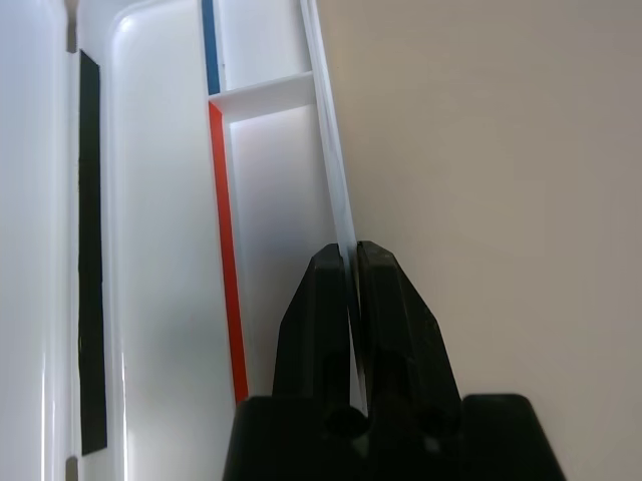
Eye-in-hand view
Q1. Distance from camera to the surface at (414, 111): does it exceed 20 cm?
A: Yes B: No
A1. B

Q2. What's the distance to the surface at (244, 278) from the camera position?
A: 12.7 cm B: 24.2 cm
A2. A

Q3. distance from camera to the surface at (580, 194)?
A: 12.3 cm B: 22.8 cm C: 42.1 cm
A3. A

Q4. Depth reading at the surface at (435, 290)?
A: 12.1 cm B: 6.7 cm C: 3.7 cm
A4. A

Q5. What distance is the surface at (407, 226) from the camera at?
A: 12.6 cm B: 40.9 cm C: 73.9 cm D: 22.7 cm
A5. A

Q6. Please give distance of the surface at (407, 226) from the surface at (557, 408).
A: 18.5 cm B: 6.7 cm C: 9.4 cm D: 13.2 cm
A6. B

Q7. How far from the camera would you say the surface at (557, 408) is?
A: 36.4 cm B: 6.2 cm C: 11.1 cm D: 20.1 cm
A7. C

Q8. Range to the surface at (112, 284)?
A: 2.9 cm B: 27.5 cm C: 6.2 cm D: 13.0 cm
A8. D

